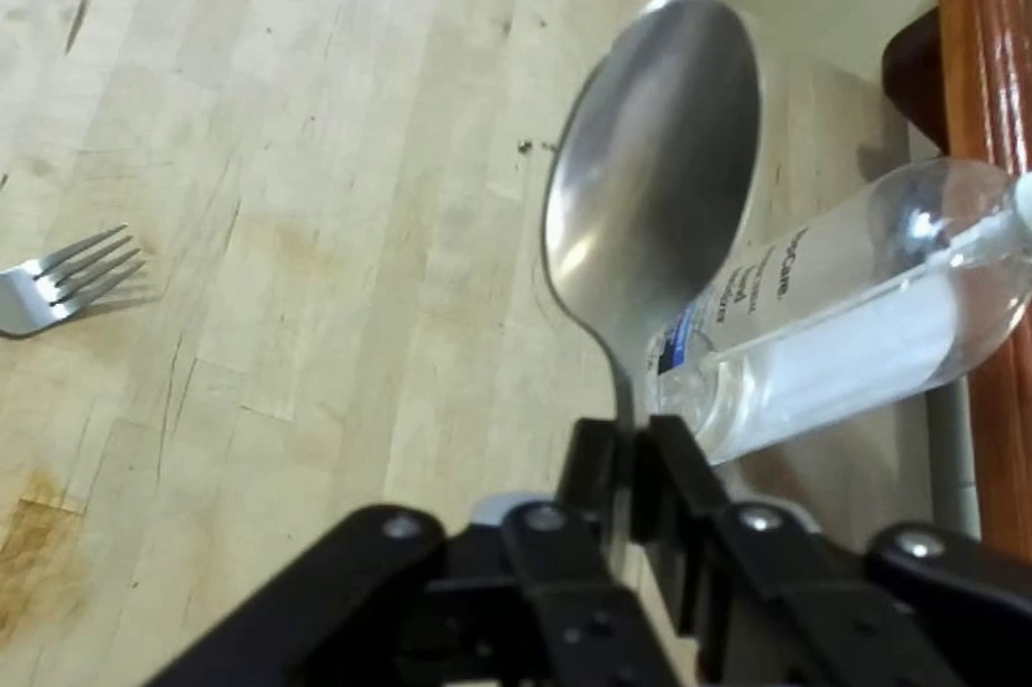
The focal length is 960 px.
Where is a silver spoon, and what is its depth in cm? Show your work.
Location: (659, 155)
Endpoints: (551, 165), (736, 235)
Span in the image = sqrt((736 - 551)**2 + (235 - 165)**2) = 198 px
Real span ~ 3.4 cm
Depth = focal length * real span / span in the image = 960 * 3.4 / 198 = 16.5 cm
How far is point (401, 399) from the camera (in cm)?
43.6
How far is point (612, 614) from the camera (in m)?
0.099
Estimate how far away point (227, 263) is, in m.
0.419
